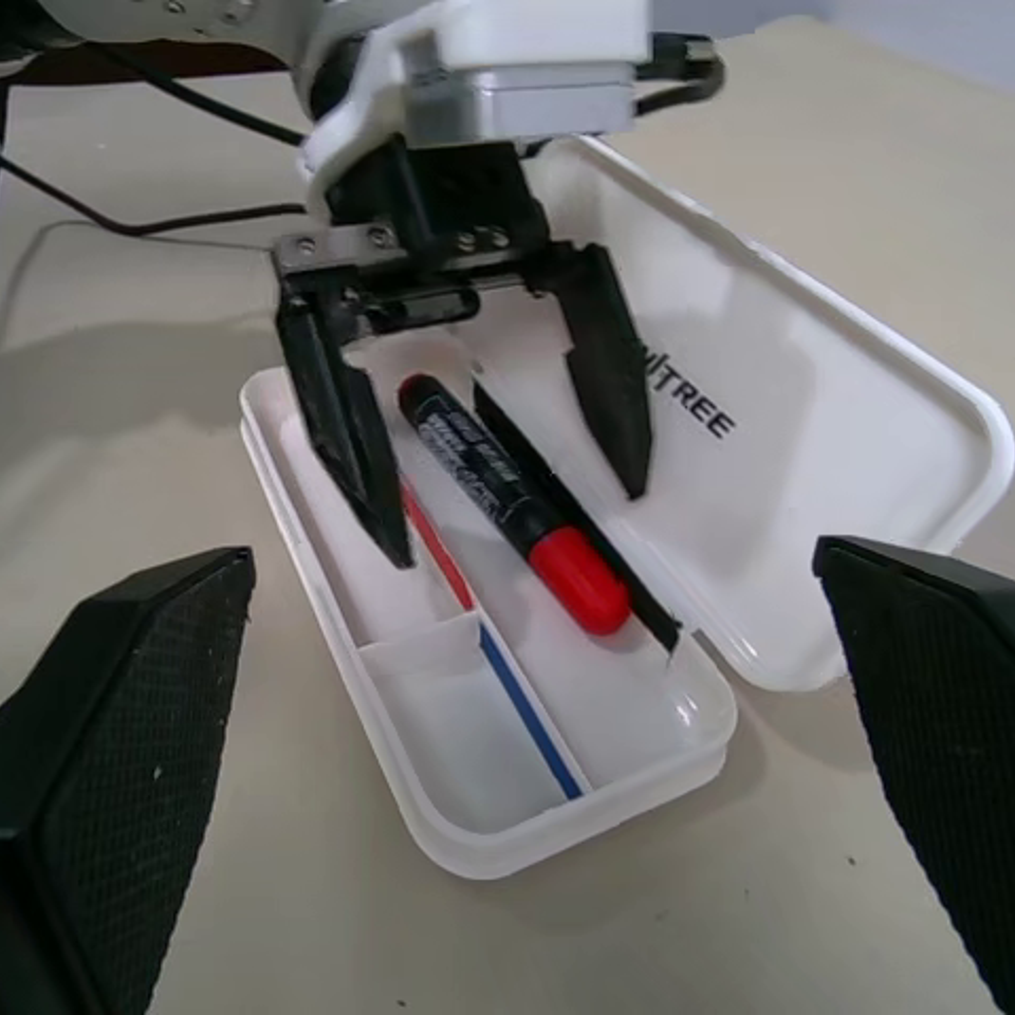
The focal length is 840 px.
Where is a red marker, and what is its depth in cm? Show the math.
Pixel: (512, 508)
Endpoints: (491, 524), (532, 488)
Apparent span = √((532 − 491)² + (524 − 488)²) = 55 px
Real span ≈ 1.7 cm
Depth = focal length × real span / apparent span = 840 × 1.7 / 55 = 26.0 cm
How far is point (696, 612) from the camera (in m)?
0.23
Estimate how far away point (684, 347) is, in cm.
24.3
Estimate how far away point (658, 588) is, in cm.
23.4
